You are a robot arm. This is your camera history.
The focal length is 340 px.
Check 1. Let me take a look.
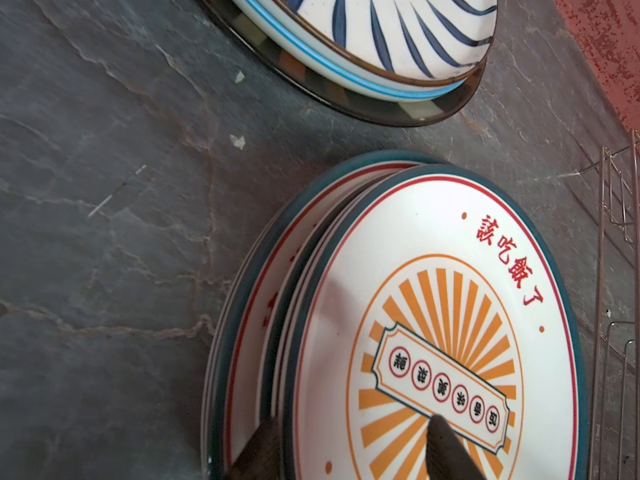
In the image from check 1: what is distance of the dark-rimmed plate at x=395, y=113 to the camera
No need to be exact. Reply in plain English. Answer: Around 168 millimeters.
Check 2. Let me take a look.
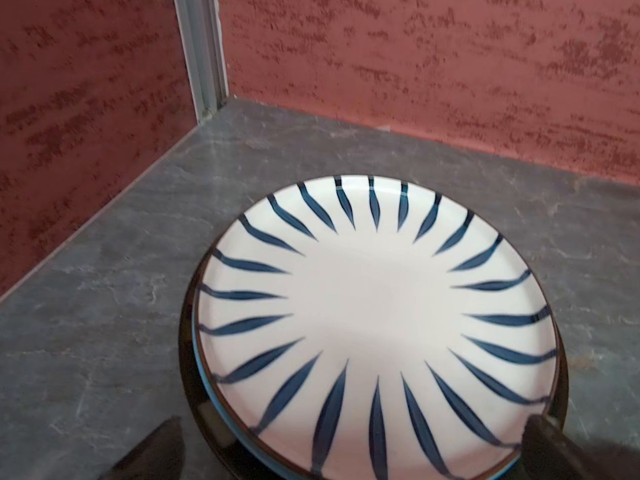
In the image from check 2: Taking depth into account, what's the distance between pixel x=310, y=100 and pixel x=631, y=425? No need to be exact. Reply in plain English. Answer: Close to 435 millimeters.
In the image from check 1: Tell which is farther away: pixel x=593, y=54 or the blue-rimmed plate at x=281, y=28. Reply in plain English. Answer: Pixel x=593, y=54, by depth.
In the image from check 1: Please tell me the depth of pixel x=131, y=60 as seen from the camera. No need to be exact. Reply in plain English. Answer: Approximately 138 millimeters.
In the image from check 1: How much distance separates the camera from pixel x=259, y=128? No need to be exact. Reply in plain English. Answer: Depth: 159 millimeters.
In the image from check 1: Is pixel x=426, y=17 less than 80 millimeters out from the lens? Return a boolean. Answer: false
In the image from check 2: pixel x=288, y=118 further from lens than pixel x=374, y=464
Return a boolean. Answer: true
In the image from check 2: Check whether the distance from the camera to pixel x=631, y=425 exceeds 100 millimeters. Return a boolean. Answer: true
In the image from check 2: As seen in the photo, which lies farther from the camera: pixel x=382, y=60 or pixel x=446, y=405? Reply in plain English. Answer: It would be pixel x=382, y=60.
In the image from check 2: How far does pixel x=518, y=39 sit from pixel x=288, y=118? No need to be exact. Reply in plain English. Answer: Somewhere around 265 millimeters.
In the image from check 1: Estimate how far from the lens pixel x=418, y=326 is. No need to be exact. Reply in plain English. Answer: Around 147 millimeters.
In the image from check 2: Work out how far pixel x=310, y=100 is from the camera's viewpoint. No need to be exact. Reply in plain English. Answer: About 457 millimeters.
